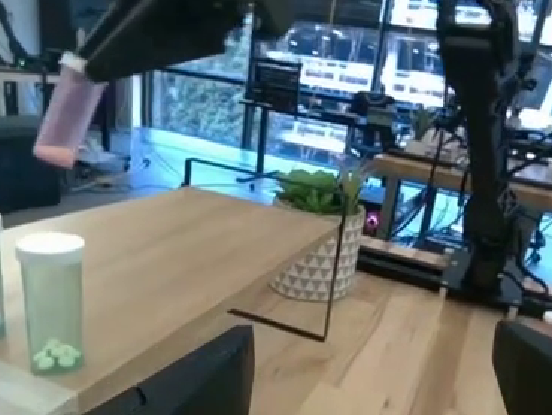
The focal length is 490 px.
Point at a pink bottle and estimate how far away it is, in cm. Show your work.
Location: (76, 94)
Endpoints: (53, 163), (84, 68)
Size in pixels = √((84 - 53)² + (163 - 68)²) = 100 px
True size ≈ 5.8 cm
Distance = focal length · true size / size in pixels = 490 · 5.8 / 100 = 28.4 cm
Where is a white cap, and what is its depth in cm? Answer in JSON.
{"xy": [46, 248], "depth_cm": 20.6}
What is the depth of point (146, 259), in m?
0.36
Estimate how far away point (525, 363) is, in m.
0.09
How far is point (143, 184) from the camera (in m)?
3.75
